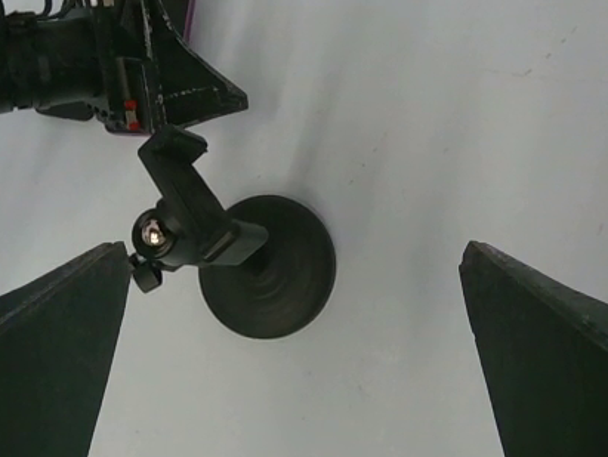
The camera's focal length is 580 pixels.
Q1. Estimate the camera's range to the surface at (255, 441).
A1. 0.453 metres

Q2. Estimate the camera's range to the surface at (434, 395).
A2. 0.419 metres

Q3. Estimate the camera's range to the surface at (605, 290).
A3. 0.396 metres

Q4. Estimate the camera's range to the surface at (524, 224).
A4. 0.417 metres

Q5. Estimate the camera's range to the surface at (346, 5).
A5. 0.481 metres

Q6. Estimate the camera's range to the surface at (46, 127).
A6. 0.556 metres

